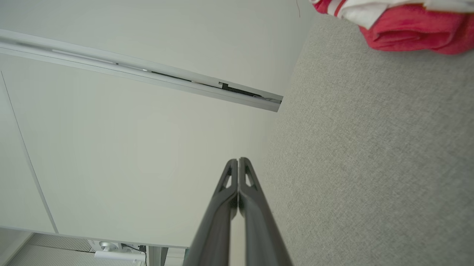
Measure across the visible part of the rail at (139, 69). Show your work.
Physical size ≈ 7.0 cm
Opposite edges: (137, 80), (142, 59)
Size in pixels = √((142 − 137)² + (80 − 59)²) = 22 px
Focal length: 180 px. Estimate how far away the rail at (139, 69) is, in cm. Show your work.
Distance = focal length × physical size ÷ size in pixels = 180 × 7.0 ÷ 22 = 57.3 cm
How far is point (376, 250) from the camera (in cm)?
13.1
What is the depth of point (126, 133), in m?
0.71
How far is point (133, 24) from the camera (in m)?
0.56
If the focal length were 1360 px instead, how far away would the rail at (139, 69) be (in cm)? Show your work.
Distance = focal length × physical size ÷ size in pixels = 1360 × 7.0 ÷ 22 = 432.7 cm
